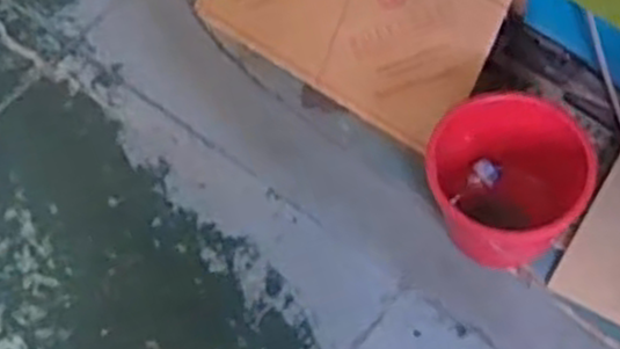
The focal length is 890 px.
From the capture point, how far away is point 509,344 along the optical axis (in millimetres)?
1566

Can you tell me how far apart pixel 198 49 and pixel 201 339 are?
633 mm

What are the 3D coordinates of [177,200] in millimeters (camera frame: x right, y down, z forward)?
(-257, 52, 1792)

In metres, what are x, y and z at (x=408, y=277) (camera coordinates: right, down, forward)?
(0.186, 0.195, 1.660)

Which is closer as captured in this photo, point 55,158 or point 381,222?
point 381,222

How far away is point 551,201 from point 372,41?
46.3cm

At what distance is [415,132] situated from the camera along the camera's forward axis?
1.679m

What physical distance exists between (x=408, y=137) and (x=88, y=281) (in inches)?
26.06

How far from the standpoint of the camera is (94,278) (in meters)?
1.724

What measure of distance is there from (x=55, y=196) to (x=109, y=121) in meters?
0.190

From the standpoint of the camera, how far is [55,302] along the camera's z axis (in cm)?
169.9

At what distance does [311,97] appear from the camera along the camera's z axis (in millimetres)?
1824

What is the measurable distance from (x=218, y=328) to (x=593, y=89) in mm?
868

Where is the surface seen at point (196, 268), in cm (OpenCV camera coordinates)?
(-21.3, 18.0, 171.4)

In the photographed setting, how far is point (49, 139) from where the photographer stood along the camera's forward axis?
188.5 centimetres

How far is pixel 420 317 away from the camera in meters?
1.621

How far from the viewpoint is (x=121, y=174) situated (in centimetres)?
182.5

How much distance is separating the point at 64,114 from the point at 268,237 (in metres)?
0.521

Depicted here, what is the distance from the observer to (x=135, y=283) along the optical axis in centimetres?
170.7

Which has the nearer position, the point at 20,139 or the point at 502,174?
the point at 502,174

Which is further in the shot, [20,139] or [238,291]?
[20,139]
